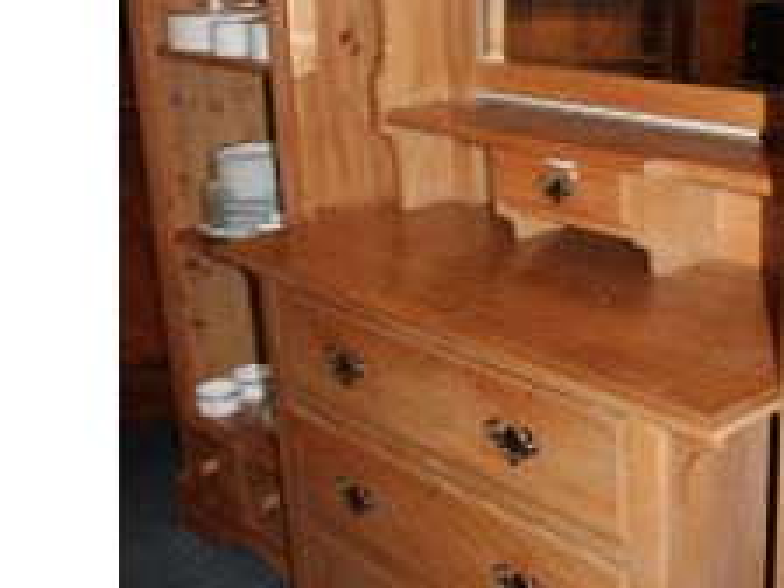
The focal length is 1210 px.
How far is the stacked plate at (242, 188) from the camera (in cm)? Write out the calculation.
Opposite edges: (242, 141), (242, 236)
True span ≈ 21.3 cm
Span in pixels = 236 − 141 = 95 px
Distance = focal length × true span ÷ span in pixels = 1210 × 21.3 ÷ 95 = 271.3 cm
